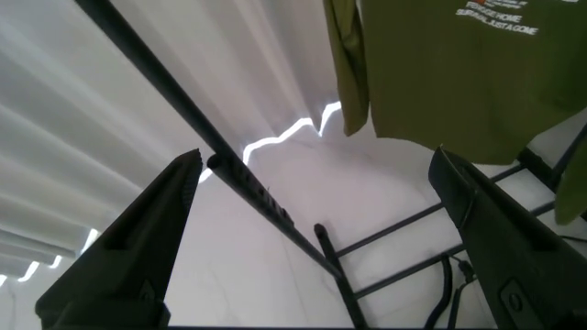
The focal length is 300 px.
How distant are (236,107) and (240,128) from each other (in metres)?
0.12

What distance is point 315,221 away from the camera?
1130 millimetres

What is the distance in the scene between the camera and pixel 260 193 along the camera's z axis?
0.47 meters

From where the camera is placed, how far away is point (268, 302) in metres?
1.02

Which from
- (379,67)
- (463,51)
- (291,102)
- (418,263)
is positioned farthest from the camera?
(291,102)

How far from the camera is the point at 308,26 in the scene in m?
1.05

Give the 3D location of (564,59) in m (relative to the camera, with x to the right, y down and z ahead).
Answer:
(0.309, -0.122, 0.333)

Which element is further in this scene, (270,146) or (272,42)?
(270,146)

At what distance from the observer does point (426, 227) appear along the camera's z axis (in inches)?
38.81

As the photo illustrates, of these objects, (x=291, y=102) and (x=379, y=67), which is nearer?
(x=379, y=67)

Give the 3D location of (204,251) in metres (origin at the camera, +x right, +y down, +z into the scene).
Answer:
(-0.353, 0.346, 1.206)

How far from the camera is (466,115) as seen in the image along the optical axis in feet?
1.61

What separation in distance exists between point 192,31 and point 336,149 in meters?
0.70

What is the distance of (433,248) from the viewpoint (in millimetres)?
945

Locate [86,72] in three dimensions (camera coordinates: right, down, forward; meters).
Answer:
(-0.637, -0.292, 0.918)

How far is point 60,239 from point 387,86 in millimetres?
1522

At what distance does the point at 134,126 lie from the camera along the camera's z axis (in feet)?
3.69

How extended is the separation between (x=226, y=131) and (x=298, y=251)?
0.59 m

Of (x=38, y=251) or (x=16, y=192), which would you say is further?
(x=38, y=251)

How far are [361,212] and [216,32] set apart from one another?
79.4 centimetres

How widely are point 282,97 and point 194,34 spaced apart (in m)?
0.44

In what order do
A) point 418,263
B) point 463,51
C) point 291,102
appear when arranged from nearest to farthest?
point 463,51
point 418,263
point 291,102

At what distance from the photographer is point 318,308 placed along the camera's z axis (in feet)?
3.16
